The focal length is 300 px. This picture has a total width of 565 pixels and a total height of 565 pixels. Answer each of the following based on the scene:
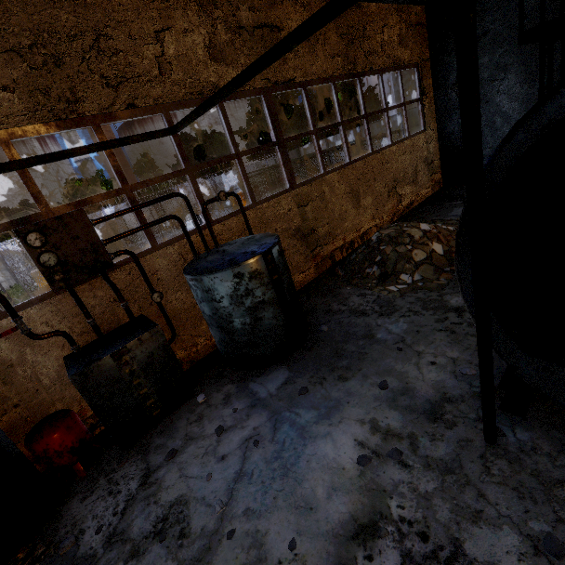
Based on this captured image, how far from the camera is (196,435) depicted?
477cm

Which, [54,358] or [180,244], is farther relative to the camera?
[180,244]

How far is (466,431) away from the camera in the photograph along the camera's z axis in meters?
3.57

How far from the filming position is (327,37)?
8207 millimetres

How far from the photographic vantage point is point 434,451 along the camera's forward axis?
11.4 ft

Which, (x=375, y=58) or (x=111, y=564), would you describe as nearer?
(x=111, y=564)

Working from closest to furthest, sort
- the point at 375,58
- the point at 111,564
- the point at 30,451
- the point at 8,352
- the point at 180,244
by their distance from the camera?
the point at 111,564, the point at 30,451, the point at 8,352, the point at 180,244, the point at 375,58

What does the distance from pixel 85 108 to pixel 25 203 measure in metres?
36.5

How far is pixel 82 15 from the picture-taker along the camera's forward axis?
4.71 m

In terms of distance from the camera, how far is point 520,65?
10.2 metres

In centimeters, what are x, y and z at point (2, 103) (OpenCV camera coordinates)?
(-408, -260, 424)

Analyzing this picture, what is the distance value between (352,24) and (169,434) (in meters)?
11.6

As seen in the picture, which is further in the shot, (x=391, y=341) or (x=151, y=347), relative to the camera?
(x=391, y=341)

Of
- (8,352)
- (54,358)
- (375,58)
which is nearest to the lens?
(8,352)

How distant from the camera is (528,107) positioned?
34.8 feet

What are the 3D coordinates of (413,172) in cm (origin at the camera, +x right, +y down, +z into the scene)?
(525, -445, 1199)

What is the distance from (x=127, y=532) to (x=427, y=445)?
3818 millimetres

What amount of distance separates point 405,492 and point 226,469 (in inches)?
89.2

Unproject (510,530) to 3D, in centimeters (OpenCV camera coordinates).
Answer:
(202, 219, 269)

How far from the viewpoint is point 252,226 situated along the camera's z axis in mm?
7270

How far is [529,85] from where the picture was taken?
10.3 metres

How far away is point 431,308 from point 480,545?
389 cm

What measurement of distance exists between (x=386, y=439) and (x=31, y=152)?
108 meters
